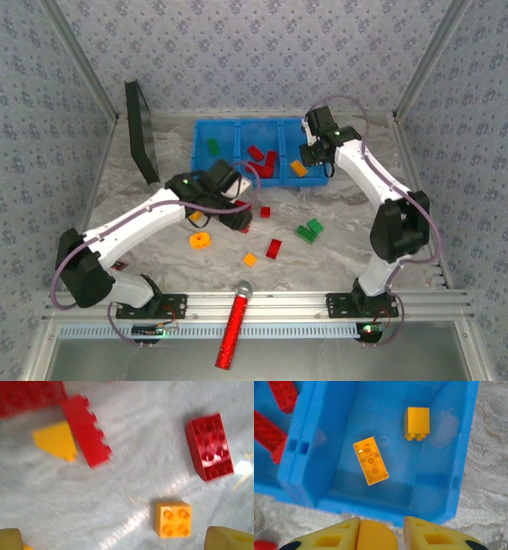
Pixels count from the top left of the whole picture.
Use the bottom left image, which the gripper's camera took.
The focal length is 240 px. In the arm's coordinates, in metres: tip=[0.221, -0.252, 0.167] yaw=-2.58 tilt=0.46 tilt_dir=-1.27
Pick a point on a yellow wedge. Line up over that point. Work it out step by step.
Yellow wedge: pixel (56, 439)
Going straight down, the gripper lands at: (94, 485)
Gap right in the picture ≈ -0.033 m
Gap up in the picture ≈ 0.045 m
Picture right, in the arm's axes = (cos(yaw), sin(yaw)) = (cos(-2.58), sin(-2.58)) = (-0.846, -0.533)
Picture up, in the arm's axes = (-sin(yaw), cos(yaw)) = (0.533, -0.846)
Move = gap right × picture right + gap up × picture up = -0.033 × (-0.846, -0.533) + 0.045 × (0.533, -0.846) = (0.052, -0.020) m
Goal = tip + move = (0.221, -0.252) + (0.052, -0.020) = (0.273, -0.272) m
Length of the move = √(0.052² + (-0.020)²) = 0.056 m
Lined up before the move (within 0.02 m)? 0.056 ≥ 0.02, so no
